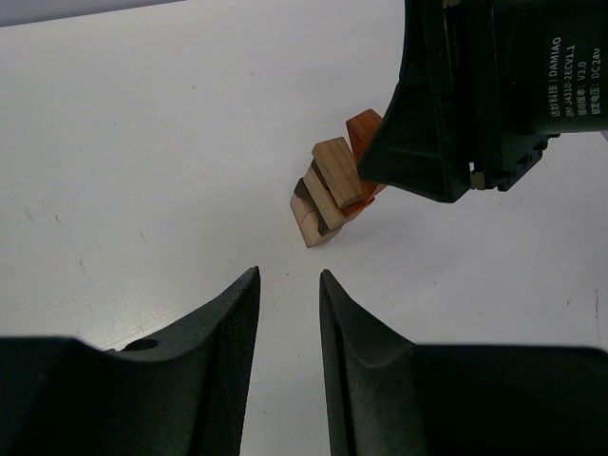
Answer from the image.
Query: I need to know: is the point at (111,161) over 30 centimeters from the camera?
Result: Yep.
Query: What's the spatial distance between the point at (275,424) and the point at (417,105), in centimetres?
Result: 32.2
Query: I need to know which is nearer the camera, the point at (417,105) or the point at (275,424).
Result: point at (417,105)
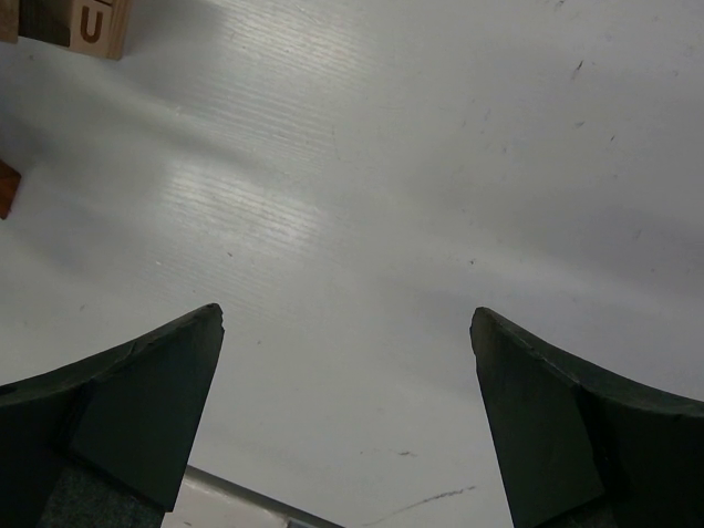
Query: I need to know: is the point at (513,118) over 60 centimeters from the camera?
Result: Nope.
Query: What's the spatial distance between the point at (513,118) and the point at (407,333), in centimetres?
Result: 15.1
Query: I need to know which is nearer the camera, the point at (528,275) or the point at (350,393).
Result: point at (528,275)
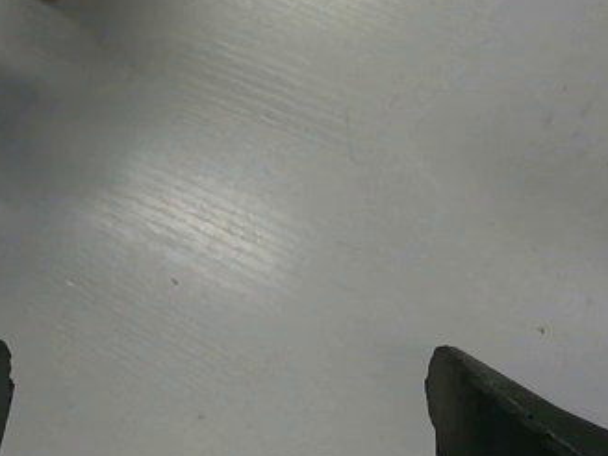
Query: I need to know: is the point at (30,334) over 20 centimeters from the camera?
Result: Yep.
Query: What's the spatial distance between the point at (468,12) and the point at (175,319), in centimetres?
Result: 18.7
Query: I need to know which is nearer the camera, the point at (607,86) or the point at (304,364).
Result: point at (607,86)
